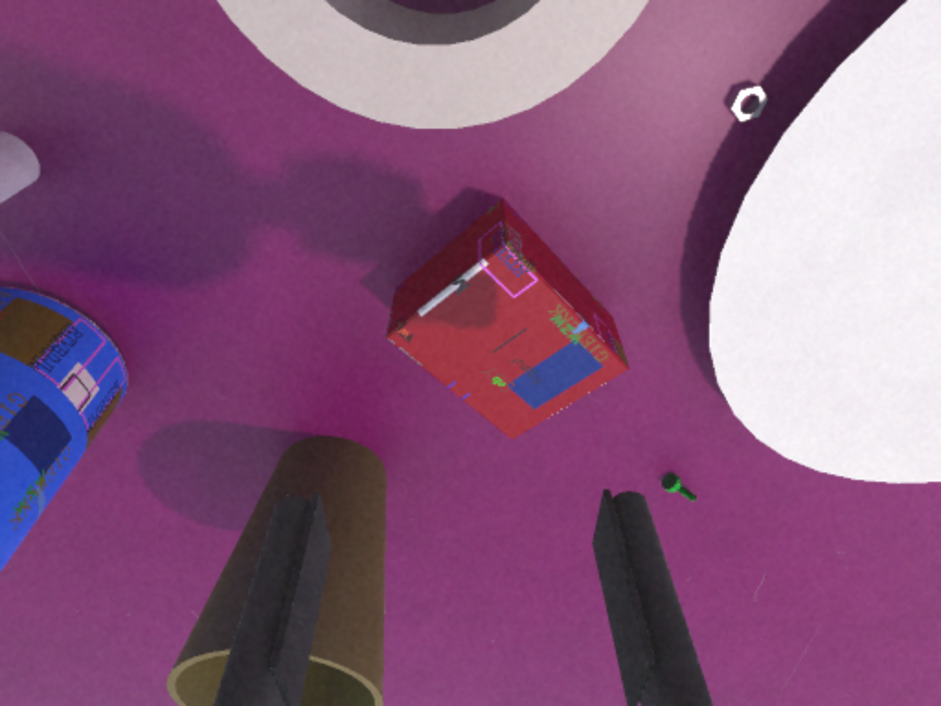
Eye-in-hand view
Prompt: Project the fingertip-to-box near (x=506, y=324) vector onto the approach axis: how long is it in mm? Use a full sentence.
Response: The axial distance from the jaws to the box near (x=506, y=324) is 83 mm.

Prompt: Report the depth value at the nut near (x=752, y=107). Give it in mm. Use a full sentence.
Response: As far as I can tell, the nut near (x=752, y=107) is 192 mm from the camera.

Prompt: In the direction the fingers point, how far is the cup near (x=346, y=589) ahead of the jaws in mm? Use a full sentence.
Response: The fingertips would draw level with the cup near (x=346, y=589) after a forward move of 41 mm.

Prompt: In which lateral direction, left or right, does the surface at (x=642, y=155) sit relative to the gripper? Use a full sentence.
Response: Relative to my fingers, the surface at (x=642, y=155) is on my right.

Prompt: Must the jaws be moved left so they line up with the box near (x=506, y=324)?
Response: no

Prompt: Range to the bolt near (x=677, y=484) in mm? Use a full sentence.
Response: Relative to the camera, the bolt near (x=677, y=484) sits at a depth of 300 mm.

